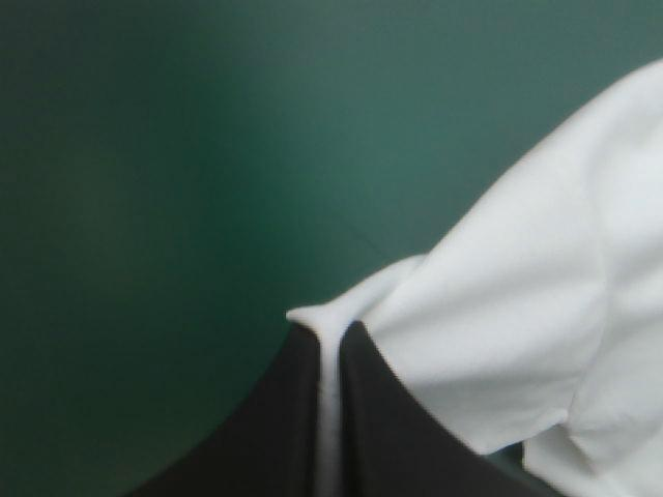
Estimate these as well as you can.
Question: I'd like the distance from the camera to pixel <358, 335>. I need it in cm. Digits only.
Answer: 11

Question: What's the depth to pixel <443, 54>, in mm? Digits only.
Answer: 351

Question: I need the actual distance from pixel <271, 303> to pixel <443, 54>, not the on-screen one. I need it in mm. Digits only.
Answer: 204

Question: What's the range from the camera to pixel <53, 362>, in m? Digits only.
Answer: 0.34

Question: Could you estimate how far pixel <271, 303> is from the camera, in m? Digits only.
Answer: 0.33

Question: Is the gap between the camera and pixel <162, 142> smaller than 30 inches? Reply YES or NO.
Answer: YES

